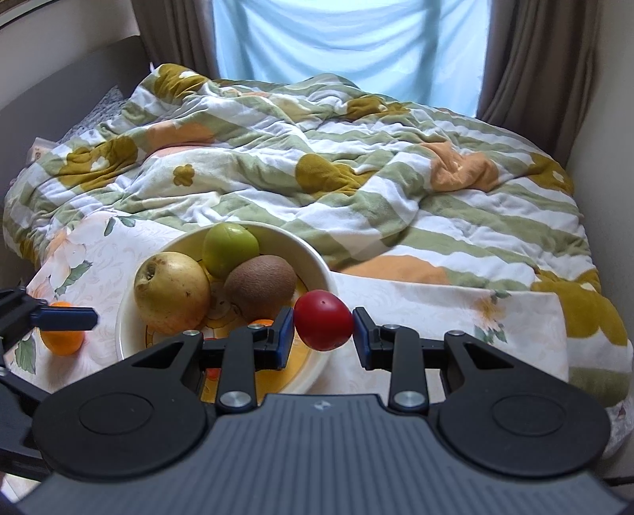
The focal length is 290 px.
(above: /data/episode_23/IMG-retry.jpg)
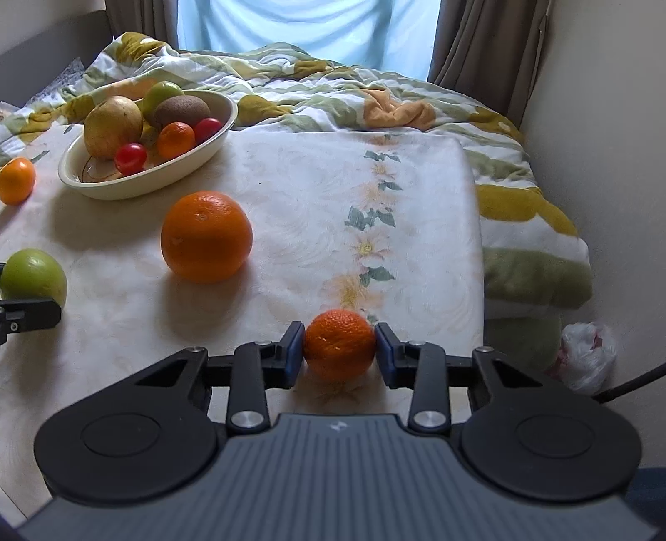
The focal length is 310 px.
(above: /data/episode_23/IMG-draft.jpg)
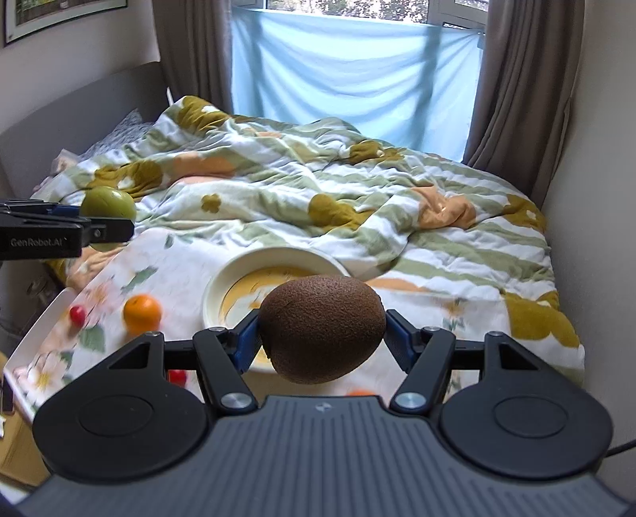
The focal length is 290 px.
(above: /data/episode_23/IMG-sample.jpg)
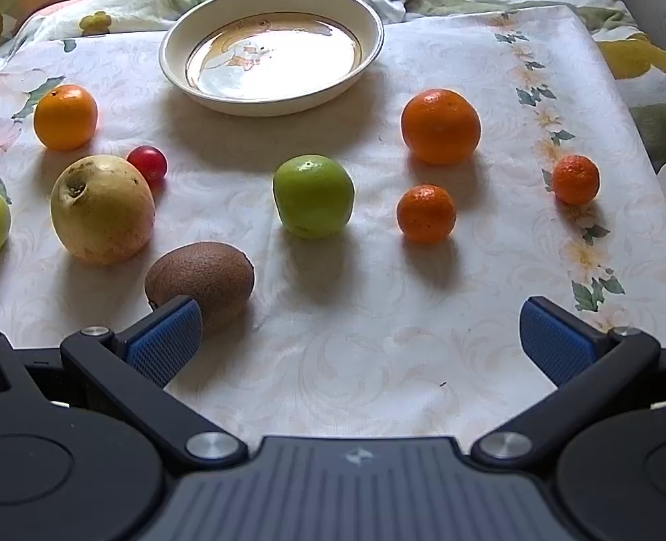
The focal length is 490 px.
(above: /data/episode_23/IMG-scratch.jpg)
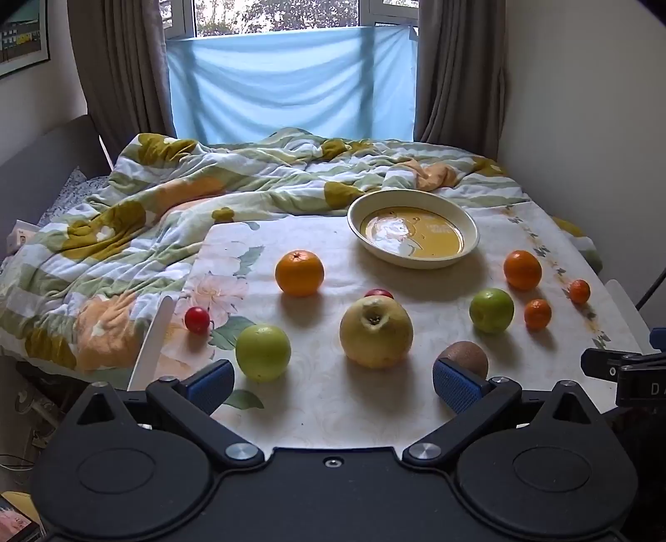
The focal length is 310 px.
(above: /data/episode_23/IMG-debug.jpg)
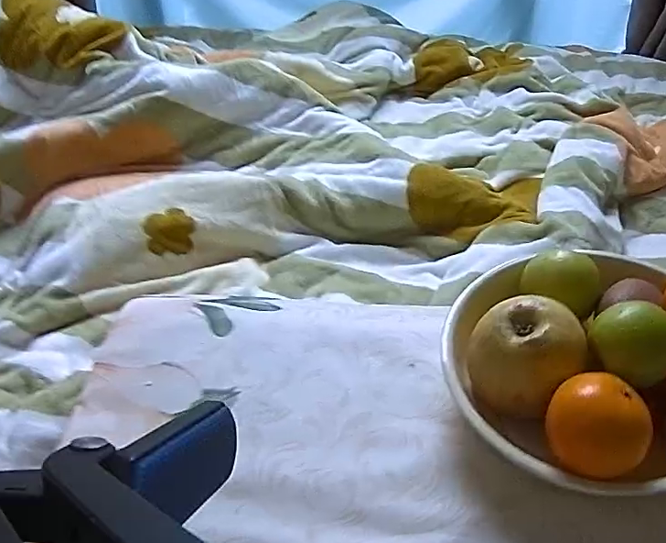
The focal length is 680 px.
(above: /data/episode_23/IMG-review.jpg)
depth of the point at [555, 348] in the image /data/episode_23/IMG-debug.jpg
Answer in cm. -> 30.7
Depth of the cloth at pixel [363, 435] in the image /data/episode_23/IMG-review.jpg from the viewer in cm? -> 38.8
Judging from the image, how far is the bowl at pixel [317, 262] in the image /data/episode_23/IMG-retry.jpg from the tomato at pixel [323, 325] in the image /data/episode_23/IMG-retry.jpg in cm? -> 13.2
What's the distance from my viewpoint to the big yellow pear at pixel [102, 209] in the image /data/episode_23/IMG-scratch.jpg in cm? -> 27.6
